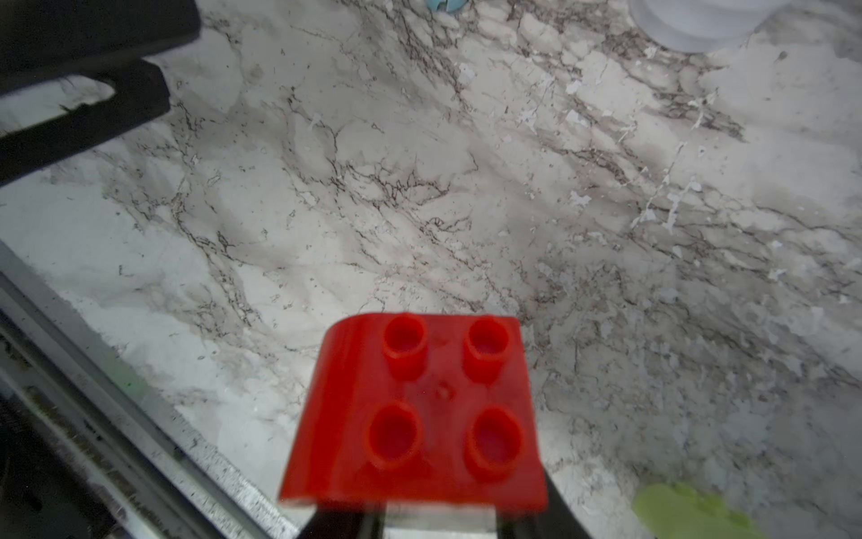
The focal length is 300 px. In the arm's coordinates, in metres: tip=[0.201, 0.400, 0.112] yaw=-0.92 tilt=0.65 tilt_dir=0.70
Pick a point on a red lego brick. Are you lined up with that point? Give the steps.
Red lego brick: at (415, 416)
Going straight down, the gripper lands at: (435, 440)
Gap right in the image ≈ -0.002 m
Gap up in the image ≈ 0.017 m
Image right, in the arm's axes = (cos(yaw), sin(yaw)) = (cos(-0.92), sin(-0.92)) = (0.606, -0.796)
Image up, in the arm's axes = (-sin(yaw), cos(yaw)) = (0.796, 0.606)
Move = gap right × image right + gap up × image up = -0.002 × (0.606, -0.796) + 0.017 × (0.796, 0.606) = (0.012, 0.012) m
New position = tip + move = (0.201, 0.400) + (0.012, 0.012) = (0.213, 0.412) m
Distance to move = √(0.012² + 0.012²) = 0.017 m
Lined up (within 0.02 m)? 0.017 < 0.02, so yes
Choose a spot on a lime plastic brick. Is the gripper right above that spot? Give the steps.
Lime plastic brick: at (689, 511)
Going straight down, the gripper lands at: (435, 440)
Gap right in the image ≈ 0.131 m
Gap up in the image ≈ -0.054 m
Image right, in the arm's axes = (cos(yaw), sin(yaw)) = (cos(-0.92), sin(-0.92)) = (0.606, -0.796)
Image up, in the arm's axes = (-sin(yaw), cos(yaw)) = (0.796, 0.606)
Move = gap right × image right + gap up × image up = 0.131 × (0.606, -0.796) + (-0.054) × (0.796, 0.606) = (0.036, -0.137) m
New position = tip + move = (0.201, 0.400) + (0.036, -0.137) = (0.237, 0.263) m
Distance to move = √(0.036² + (-0.137)²) = 0.142 m
Lined up (within 0.02 m)? 0.142 ≥ 0.02, so no
